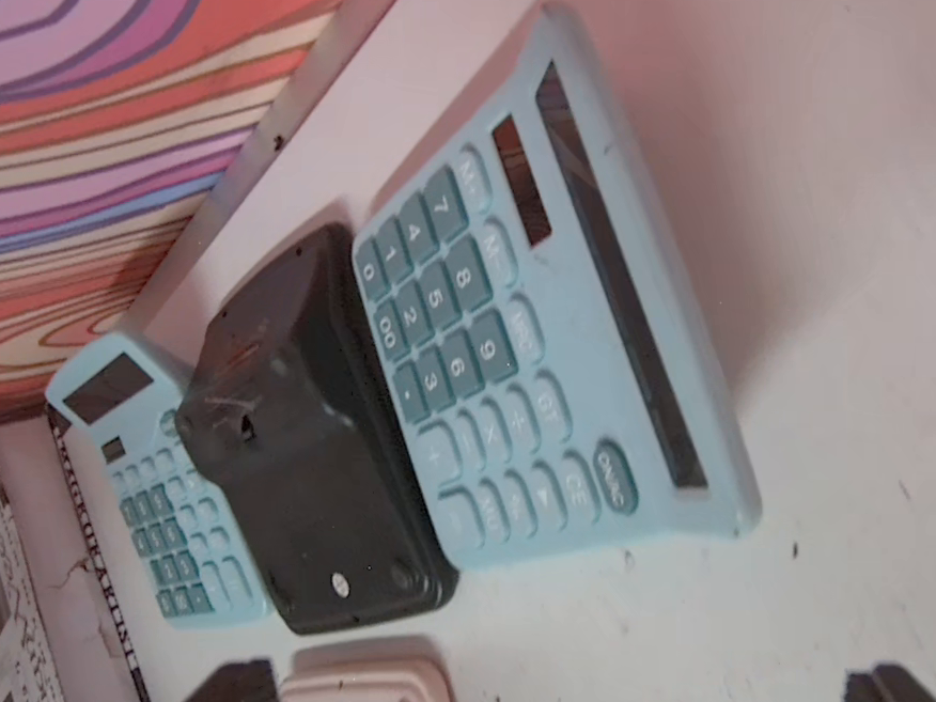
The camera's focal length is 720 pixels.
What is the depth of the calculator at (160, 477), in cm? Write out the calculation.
Physical size ≈ 14.7 cm
Edges: (90, 345), (237, 623)
Size in the image = sqrt((237 - 90)^2 + (623 - 345)^2) = 314 px
Distance = focal length * physical size / size in the image = 720 * 14.7 / 314 = 33.7 cm
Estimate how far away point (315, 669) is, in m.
0.339
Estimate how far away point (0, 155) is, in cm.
30.7
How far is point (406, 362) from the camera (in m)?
0.256
